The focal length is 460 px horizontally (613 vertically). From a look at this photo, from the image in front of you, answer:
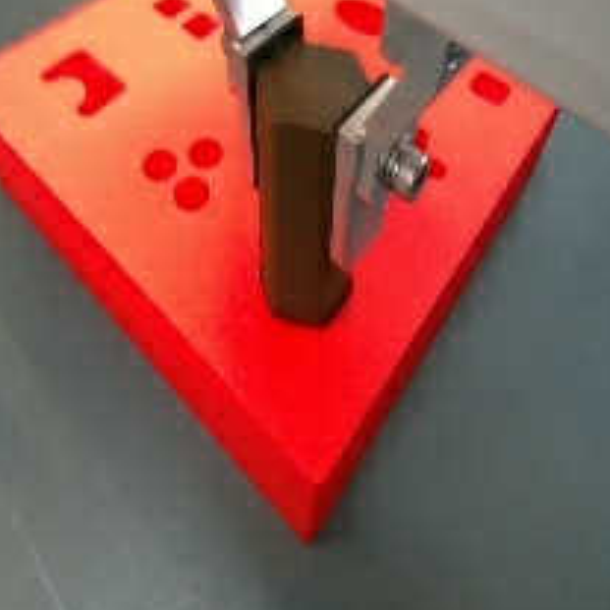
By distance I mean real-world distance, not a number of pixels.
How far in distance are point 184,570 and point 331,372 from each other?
0.265 feet

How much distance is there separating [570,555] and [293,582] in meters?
0.112

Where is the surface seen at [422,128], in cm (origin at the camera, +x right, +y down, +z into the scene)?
(5.8, -6.5, 22.6)

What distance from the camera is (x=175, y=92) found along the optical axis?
22.4cm

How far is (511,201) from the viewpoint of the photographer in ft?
0.844

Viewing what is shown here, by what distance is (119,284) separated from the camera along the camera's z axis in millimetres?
184

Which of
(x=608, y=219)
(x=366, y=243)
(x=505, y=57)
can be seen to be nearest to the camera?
(x=505, y=57)

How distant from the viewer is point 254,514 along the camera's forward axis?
18.5cm

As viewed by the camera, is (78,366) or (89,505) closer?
(89,505)

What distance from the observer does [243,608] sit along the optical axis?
0.169 meters

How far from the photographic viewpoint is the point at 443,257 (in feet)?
0.619

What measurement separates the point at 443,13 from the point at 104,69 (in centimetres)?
20.9

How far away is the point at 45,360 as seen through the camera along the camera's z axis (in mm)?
207

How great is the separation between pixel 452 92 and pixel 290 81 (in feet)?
0.478

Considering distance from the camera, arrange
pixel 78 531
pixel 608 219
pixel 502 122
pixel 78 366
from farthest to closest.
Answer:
pixel 608 219
pixel 502 122
pixel 78 366
pixel 78 531

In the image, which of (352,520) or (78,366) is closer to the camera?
(352,520)

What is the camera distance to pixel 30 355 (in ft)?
0.681

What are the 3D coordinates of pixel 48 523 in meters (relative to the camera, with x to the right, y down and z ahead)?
(-0.100, 0.064, 0.176)

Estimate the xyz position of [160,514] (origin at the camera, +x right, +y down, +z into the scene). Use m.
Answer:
(-0.058, 0.063, 0.181)

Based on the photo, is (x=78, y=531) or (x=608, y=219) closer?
(x=78, y=531)

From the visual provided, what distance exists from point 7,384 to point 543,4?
0.733 ft

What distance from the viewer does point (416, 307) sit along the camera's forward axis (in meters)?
0.176

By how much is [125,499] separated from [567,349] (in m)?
0.214
